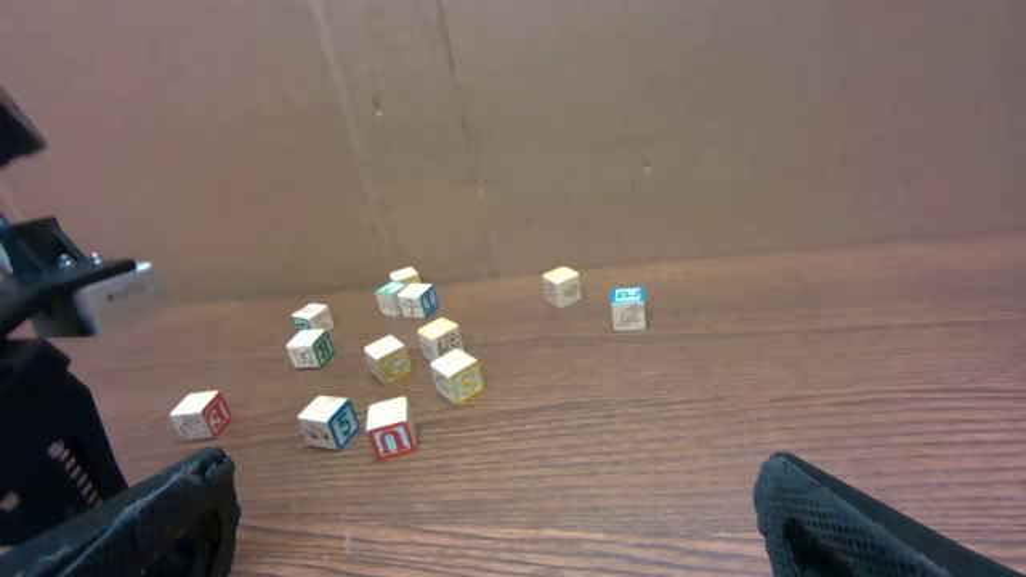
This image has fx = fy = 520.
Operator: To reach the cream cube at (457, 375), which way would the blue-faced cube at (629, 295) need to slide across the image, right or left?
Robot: left
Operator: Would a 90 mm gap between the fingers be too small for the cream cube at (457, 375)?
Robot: no
